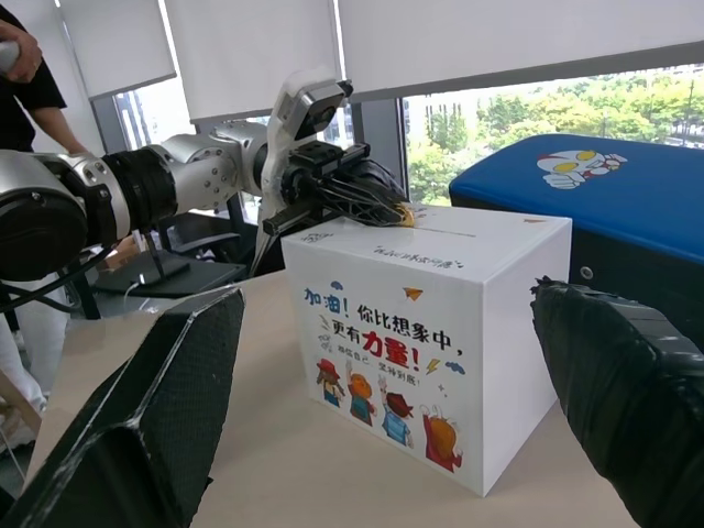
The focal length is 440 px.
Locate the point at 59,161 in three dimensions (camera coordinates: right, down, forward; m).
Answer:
(-0.196, -0.071, 0.296)

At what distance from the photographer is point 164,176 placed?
335mm

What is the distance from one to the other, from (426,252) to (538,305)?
0.533ft

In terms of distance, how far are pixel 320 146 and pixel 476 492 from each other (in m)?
0.266

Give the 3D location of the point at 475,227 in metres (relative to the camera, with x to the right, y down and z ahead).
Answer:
(0.087, -0.025, 0.291)

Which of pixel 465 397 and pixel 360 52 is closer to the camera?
pixel 465 397

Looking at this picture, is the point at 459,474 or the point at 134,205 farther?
the point at 134,205

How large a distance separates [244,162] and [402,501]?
0.947ft

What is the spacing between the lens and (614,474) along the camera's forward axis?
0.072m

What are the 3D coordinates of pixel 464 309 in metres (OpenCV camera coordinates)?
(0.062, 0.024, 0.227)

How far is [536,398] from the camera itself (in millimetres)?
292

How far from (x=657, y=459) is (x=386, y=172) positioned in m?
0.302

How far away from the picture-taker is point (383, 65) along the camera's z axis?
3.143 ft

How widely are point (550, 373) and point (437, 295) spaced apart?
0.142 m

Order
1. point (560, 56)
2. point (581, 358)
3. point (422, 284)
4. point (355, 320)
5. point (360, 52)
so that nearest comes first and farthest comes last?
point (581, 358) < point (422, 284) < point (355, 320) < point (560, 56) < point (360, 52)

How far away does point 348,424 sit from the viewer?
13.08 inches

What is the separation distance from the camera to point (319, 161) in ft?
1.076

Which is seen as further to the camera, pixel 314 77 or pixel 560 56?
pixel 560 56

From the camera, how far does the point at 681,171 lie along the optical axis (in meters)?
0.401

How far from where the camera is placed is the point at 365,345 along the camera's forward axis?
0.291 metres

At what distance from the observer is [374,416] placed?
0.308m

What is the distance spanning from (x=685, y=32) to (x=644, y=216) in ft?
1.457

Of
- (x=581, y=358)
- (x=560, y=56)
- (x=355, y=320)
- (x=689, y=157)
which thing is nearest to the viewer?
(x=581, y=358)
